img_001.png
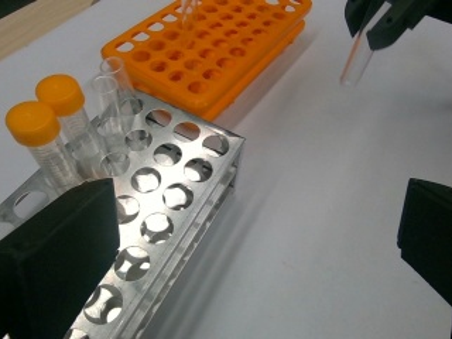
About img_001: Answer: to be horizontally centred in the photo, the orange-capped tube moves right.
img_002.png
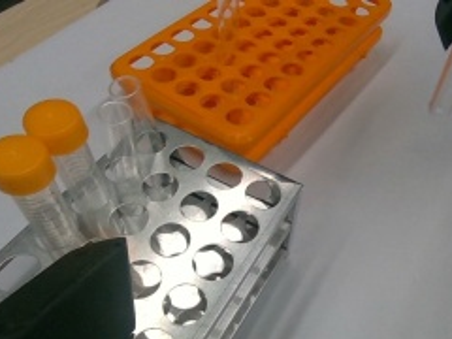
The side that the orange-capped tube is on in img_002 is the left.
